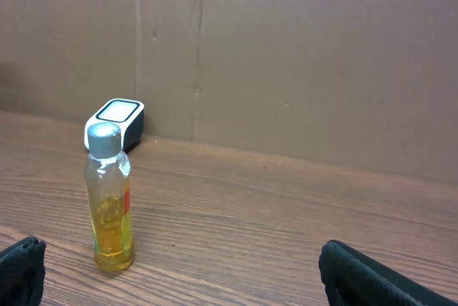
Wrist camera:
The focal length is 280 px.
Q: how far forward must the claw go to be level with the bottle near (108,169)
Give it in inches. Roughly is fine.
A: 6 in
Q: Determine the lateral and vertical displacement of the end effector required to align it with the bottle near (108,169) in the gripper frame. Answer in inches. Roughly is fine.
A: left 3 in, down 2 in
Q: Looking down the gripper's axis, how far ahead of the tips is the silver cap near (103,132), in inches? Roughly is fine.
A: 7 in
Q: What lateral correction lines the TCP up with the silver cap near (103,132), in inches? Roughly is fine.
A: left 3 in
